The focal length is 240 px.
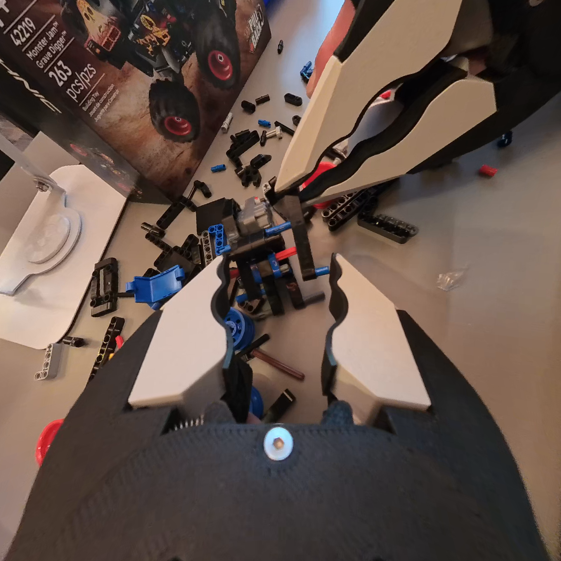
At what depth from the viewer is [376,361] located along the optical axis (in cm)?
7.1

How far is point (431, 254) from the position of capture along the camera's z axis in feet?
0.534

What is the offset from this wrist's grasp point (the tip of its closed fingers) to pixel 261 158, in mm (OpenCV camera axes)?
(-18, -102, 75)

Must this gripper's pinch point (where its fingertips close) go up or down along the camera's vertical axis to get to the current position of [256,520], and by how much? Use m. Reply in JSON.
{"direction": "down", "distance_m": 0.056}

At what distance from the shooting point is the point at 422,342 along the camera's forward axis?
77mm

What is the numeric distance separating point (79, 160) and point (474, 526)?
0.317 m

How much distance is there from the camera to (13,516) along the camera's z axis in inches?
7.07

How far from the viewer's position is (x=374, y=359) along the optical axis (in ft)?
0.235

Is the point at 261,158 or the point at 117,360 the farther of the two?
the point at 261,158

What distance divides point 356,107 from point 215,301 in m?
0.102

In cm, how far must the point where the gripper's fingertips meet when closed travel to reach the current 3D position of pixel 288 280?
1.9

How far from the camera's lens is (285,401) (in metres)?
0.151

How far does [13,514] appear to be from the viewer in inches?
7.08

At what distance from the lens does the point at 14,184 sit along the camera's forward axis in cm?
35.5

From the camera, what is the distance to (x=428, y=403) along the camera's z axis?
0.198 ft

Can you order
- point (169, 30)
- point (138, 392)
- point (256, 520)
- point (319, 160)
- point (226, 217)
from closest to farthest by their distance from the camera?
point (256, 520)
point (138, 392)
point (319, 160)
point (226, 217)
point (169, 30)

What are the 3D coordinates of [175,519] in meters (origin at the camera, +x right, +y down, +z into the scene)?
(-0.018, 0.040, 0.040)

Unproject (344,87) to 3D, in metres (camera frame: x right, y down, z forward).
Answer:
(0.026, -0.079, 0.096)

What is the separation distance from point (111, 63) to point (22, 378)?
282 millimetres

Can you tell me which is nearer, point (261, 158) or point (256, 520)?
point (256, 520)

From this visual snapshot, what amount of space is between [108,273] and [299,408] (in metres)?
0.215

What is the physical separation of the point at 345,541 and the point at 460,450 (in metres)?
0.033

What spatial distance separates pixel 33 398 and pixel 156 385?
0.827ft

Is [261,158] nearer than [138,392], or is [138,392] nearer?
[138,392]

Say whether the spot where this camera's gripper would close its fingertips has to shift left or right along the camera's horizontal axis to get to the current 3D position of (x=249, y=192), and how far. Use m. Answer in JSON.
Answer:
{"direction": "left", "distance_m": 0.030}

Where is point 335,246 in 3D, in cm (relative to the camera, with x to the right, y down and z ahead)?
(4.3, -2.6, 18.4)

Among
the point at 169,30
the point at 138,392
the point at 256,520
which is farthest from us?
the point at 169,30
